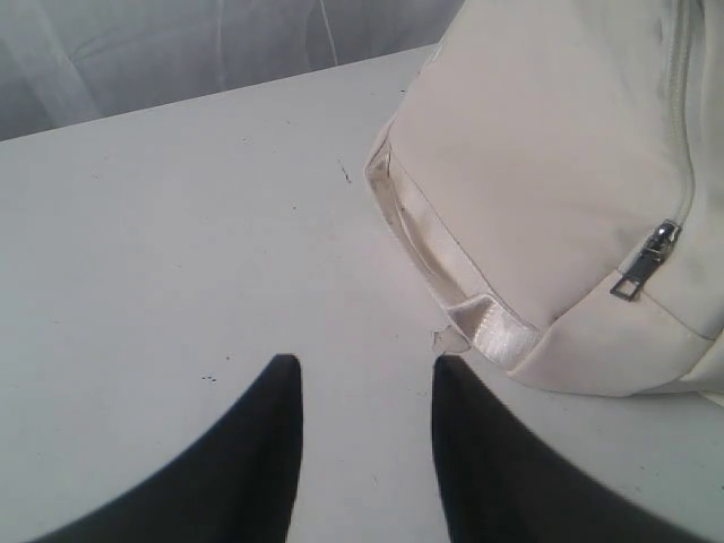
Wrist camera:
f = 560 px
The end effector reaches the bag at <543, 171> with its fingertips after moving 9 cm right, 1 cm up and 18 cm forward.
